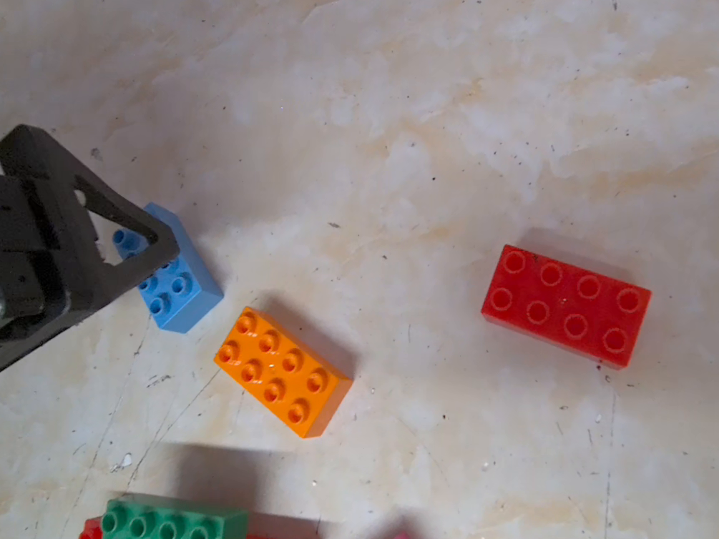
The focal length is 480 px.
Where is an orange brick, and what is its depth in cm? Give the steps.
Pixel: (286, 377)
Edges: (229, 334), (332, 413)
Size in the image = sqrt((332 - 229)^2 + (413 - 334)^2) = 130 px
Real size ≈ 6.9 cm
Depth = focal length * real size / size in the image = 480 * 6.9 / 130 = 25.5 cm
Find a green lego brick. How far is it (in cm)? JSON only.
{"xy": [157, 532], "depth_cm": 22.1}
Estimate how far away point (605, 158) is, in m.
0.24
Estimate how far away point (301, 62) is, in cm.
29.4
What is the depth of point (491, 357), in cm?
23.5
